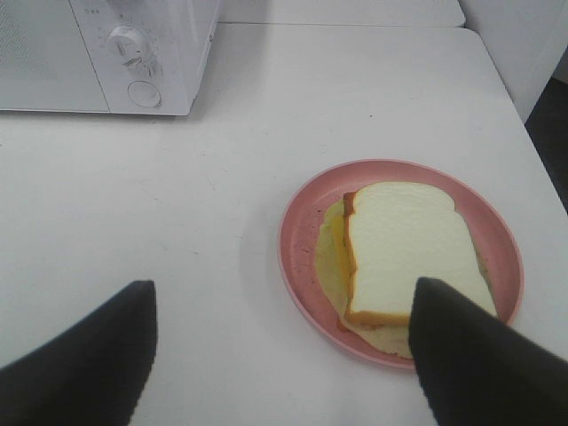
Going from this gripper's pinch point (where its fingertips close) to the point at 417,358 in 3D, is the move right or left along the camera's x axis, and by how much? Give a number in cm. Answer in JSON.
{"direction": "right", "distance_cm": 3.5}

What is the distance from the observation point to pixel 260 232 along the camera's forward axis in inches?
16.92

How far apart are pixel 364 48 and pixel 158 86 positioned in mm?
311

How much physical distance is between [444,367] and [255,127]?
17.81 inches

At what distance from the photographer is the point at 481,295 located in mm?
339

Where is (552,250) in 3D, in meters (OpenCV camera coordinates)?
(0.251, 0.051, 0.419)

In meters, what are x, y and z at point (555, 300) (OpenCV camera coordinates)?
(0.234, 0.089, 0.386)

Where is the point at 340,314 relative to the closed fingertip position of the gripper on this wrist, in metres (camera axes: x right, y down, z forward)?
(0.045, 0.063, 0.236)

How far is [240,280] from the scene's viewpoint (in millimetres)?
396

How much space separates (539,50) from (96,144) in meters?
0.53

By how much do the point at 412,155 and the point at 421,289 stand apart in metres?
0.41

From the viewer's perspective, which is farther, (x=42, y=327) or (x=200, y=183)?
(x=200, y=183)

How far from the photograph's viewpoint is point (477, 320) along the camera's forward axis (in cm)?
9.3

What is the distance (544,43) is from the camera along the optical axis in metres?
0.53

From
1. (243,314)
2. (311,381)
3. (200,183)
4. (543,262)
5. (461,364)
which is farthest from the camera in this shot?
(200,183)

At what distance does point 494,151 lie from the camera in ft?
1.66

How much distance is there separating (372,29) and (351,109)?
197mm

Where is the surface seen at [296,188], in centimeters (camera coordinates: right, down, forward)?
(1.4, -0.9, 46.8)

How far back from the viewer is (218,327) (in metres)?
0.37

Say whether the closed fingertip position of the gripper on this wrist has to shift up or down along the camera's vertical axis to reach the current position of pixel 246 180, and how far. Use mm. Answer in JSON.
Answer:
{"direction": "up", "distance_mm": 49}

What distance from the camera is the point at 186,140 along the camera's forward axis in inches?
20.26

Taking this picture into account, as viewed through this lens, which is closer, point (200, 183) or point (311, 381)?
point (311, 381)

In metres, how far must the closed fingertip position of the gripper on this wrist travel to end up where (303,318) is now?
0.26

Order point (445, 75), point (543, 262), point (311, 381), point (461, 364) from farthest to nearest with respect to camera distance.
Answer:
point (445, 75), point (543, 262), point (311, 381), point (461, 364)

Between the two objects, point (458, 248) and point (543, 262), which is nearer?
point (458, 248)

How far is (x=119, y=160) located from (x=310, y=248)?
0.24m

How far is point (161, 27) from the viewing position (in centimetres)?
43.6
